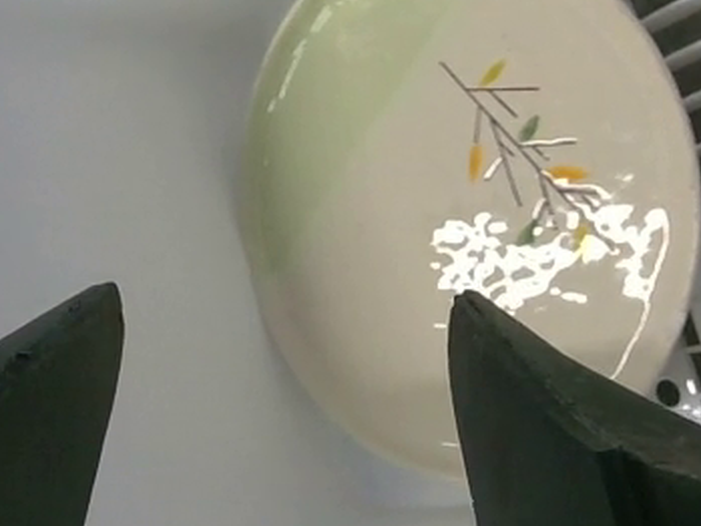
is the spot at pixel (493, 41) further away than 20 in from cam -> no
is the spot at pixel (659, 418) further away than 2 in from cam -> yes
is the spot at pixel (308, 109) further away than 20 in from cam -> no
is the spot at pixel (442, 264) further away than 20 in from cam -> no
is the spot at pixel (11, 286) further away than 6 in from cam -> yes
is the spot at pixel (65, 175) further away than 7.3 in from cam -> yes
